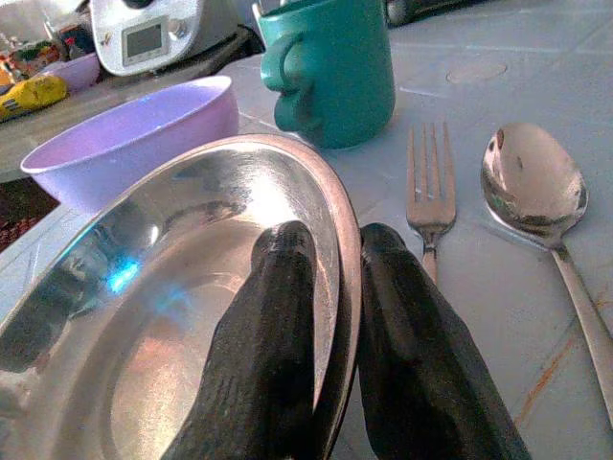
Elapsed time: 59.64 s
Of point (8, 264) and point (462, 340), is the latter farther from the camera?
no
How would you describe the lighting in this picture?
Fairly bright, with shiny reflections on the metal
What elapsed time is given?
The elapsed time given is 59.64 s.
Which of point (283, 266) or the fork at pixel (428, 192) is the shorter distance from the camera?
Looking at point (283, 266) and the fork at pixel (428, 192), what sits nearer the lens is point (283, 266).
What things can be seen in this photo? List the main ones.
Metal dish, purple bowl, teal mug, fork, spoon, black gripper fingers
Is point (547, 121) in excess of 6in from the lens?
yes
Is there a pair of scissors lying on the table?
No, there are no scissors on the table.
